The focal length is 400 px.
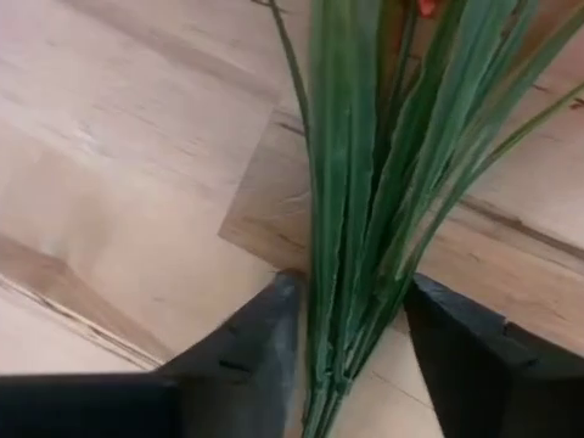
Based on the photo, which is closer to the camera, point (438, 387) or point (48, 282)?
point (438, 387)

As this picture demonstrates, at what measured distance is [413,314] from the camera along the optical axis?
0.09 metres

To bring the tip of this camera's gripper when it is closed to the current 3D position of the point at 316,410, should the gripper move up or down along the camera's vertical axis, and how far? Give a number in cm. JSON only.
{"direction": "down", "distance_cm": 2.9}

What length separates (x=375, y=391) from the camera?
0.10 meters

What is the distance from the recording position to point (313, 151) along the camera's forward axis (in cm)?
8.7

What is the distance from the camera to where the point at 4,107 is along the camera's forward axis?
3.97 inches

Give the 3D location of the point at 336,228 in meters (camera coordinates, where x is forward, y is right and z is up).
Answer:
(0.086, 0.010, -0.002)

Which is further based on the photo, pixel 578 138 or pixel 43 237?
pixel 43 237

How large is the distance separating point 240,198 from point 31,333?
7.2 centimetres

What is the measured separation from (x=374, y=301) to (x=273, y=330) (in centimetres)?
2.8

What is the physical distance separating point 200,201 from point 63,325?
0.175 feet

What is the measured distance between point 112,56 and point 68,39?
1.1cm

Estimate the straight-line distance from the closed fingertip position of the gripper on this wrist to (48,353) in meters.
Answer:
0.09

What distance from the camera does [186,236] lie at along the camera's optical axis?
3.90 inches

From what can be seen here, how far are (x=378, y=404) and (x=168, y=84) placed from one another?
0.09 meters

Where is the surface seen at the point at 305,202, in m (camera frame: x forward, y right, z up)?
(0.092, 0.003, 0.004)

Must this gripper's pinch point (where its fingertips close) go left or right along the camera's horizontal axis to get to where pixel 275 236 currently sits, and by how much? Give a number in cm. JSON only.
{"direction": "left", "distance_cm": 2.3}

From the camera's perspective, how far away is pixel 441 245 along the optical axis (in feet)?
0.28

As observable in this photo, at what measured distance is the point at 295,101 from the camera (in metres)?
0.09

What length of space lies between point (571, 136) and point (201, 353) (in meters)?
0.08

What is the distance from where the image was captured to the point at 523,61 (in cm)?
7.5

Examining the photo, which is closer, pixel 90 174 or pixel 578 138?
pixel 578 138

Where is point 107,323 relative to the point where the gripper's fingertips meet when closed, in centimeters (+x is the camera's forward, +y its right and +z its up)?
(0.0, -6.8, -0.9)

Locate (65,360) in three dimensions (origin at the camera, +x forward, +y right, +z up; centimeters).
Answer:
(11.3, -6.3, -3.9)

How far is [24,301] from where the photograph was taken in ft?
0.36
